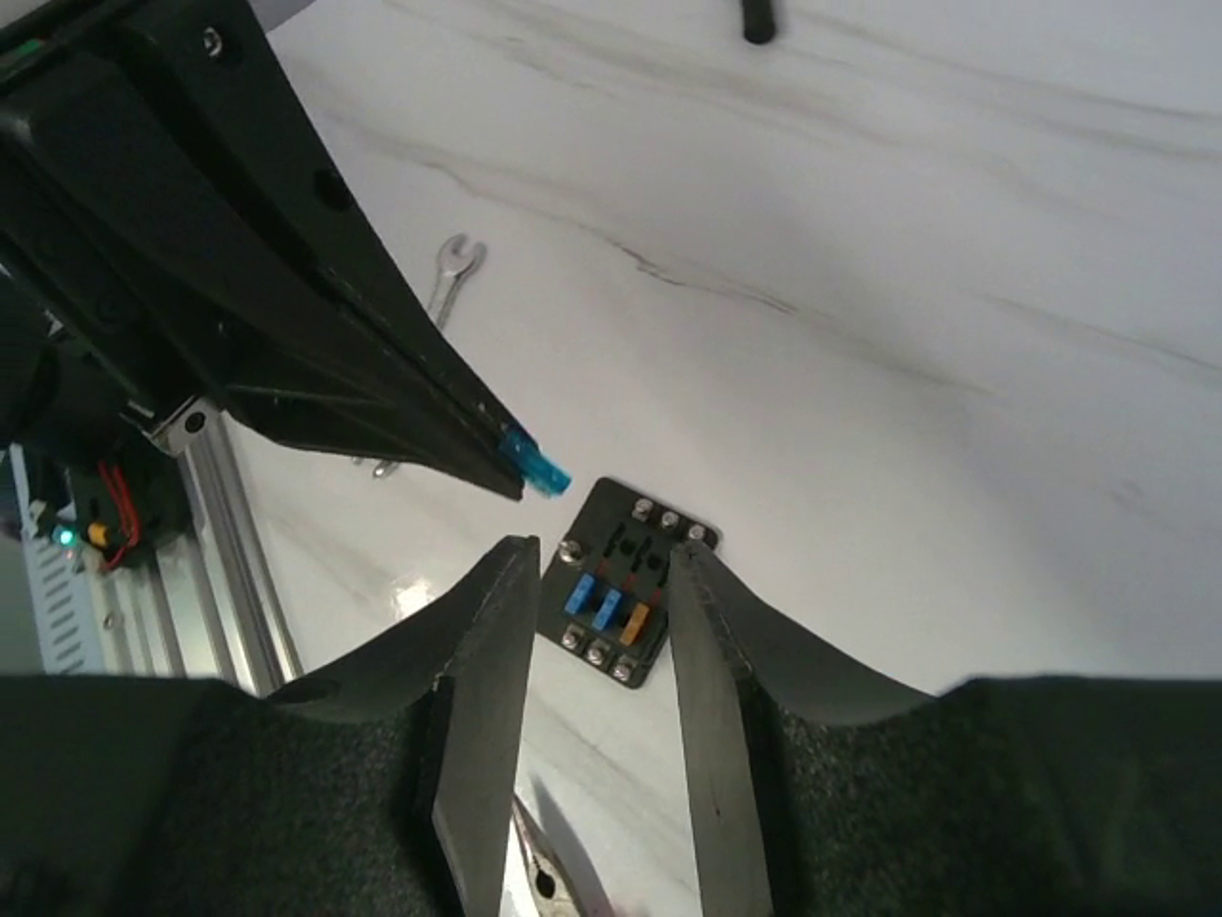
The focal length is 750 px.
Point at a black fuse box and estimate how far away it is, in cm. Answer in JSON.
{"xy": [604, 581], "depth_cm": 34.8}
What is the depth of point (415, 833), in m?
0.062
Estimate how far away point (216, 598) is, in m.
0.428
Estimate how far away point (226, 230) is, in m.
0.153
